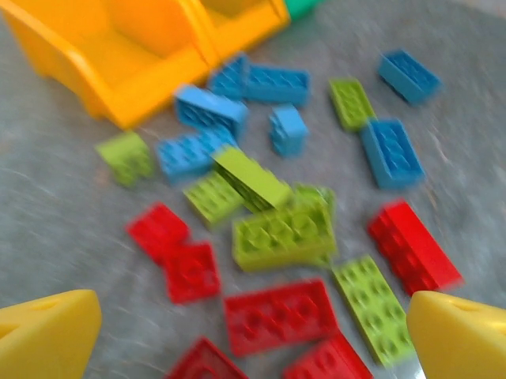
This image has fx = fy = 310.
(1) How long does the red lego at (267, 319) measure from end to end? (Unit: inches) Reply in plain English.
Solution: Estimated 2.5 in.
(2) To grasp the red lego at (267, 319), what opening width is needed? (Unit: inches) Reply in plain English.
Solution: Roughly 1.2 in.
(3) i need the depth for the red lego at (267, 319)
(Unit: inches) Reply in plain English.
Solution: Approximately 7.3 in.
